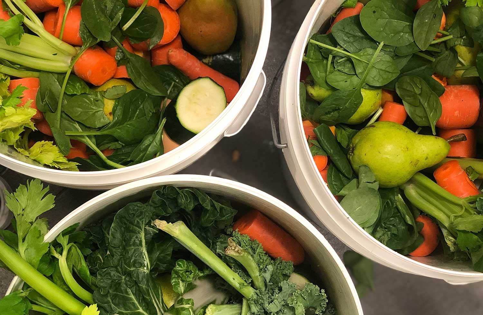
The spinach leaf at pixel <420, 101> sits 0.499 m from the camera.
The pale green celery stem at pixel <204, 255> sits 0.464 m from the camera.
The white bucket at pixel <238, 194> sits 0.482 m from the camera.
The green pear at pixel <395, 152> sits 0.477 m from the camera.
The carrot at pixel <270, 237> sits 0.514 m from the camera.
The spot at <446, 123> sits 0.525 m from the camera.
